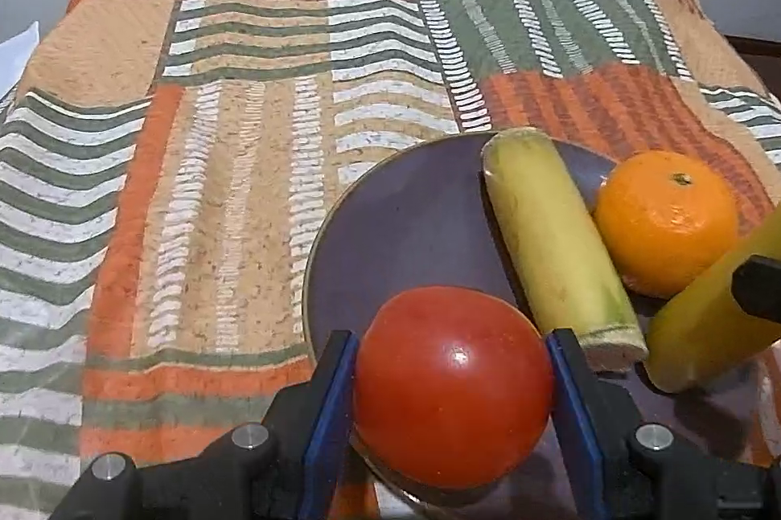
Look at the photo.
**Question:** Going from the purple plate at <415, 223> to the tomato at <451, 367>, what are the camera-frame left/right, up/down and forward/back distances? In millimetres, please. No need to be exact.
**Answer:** right by 16 / down by 27 / back by 117

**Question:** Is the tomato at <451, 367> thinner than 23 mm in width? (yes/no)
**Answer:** No.

